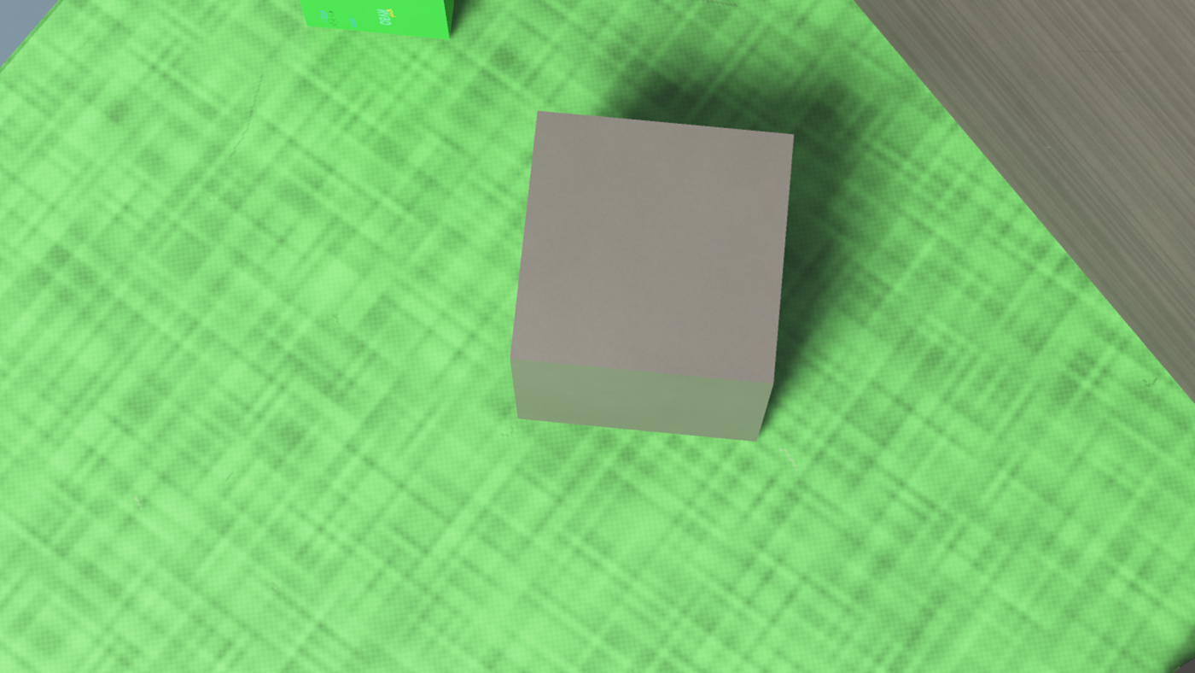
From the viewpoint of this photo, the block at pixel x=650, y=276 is 0.551 meters away.
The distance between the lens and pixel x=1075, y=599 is 0.592 meters.
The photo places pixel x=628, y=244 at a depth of 0.553 meters.
